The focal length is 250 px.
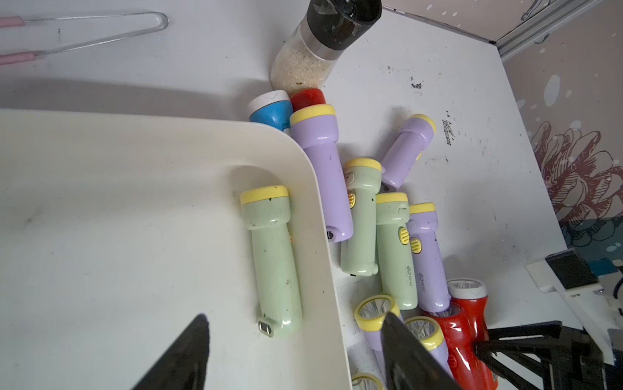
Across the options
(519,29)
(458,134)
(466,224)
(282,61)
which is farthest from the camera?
(519,29)

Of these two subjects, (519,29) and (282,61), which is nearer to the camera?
(282,61)

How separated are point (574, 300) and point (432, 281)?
0.405 feet

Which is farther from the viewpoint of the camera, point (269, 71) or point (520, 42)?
point (520, 42)

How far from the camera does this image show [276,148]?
0.732ft

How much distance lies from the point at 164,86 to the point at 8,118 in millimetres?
130

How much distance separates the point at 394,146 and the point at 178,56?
280mm

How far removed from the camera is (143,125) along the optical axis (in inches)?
6.29

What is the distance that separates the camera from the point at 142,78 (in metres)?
0.228

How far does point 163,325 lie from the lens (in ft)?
0.649

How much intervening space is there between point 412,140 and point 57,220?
1.243ft

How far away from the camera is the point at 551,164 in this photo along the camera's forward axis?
623 millimetres

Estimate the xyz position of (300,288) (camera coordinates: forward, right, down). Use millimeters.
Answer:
(230, -11, 79)

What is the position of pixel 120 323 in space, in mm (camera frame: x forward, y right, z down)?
(185, -147, 92)

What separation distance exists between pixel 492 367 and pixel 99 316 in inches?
15.56

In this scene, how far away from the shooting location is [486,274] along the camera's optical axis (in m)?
0.415

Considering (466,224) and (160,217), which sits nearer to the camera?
(160,217)

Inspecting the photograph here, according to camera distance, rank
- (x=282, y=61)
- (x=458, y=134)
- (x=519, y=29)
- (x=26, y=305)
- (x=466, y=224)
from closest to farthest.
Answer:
(x=26, y=305), (x=282, y=61), (x=466, y=224), (x=458, y=134), (x=519, y=29)

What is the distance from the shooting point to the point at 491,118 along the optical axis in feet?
1.751

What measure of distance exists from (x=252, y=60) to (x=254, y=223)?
19.2 cm

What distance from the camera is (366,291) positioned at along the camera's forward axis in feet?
0.991

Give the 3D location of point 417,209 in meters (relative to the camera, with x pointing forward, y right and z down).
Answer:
(0.314, 0.127, 0.016)

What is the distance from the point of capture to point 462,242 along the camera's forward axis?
1.327 feet
